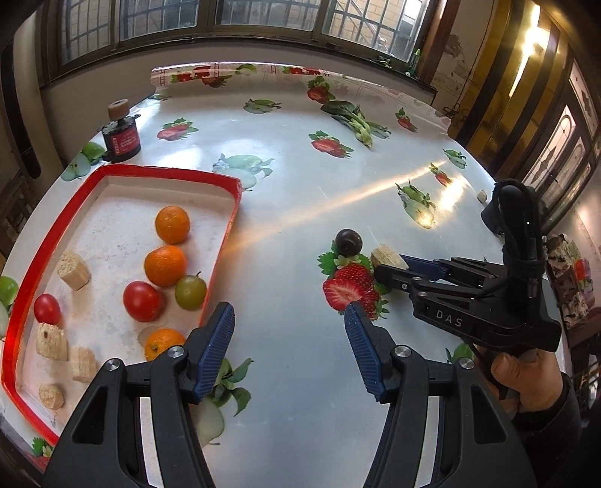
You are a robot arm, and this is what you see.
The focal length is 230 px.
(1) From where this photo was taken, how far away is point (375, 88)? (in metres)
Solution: 0.483
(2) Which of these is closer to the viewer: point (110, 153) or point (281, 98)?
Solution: point (110, 153)
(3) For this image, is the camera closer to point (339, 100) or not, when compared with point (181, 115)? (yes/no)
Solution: No
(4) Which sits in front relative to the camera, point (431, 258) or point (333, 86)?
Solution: point (431, 258)
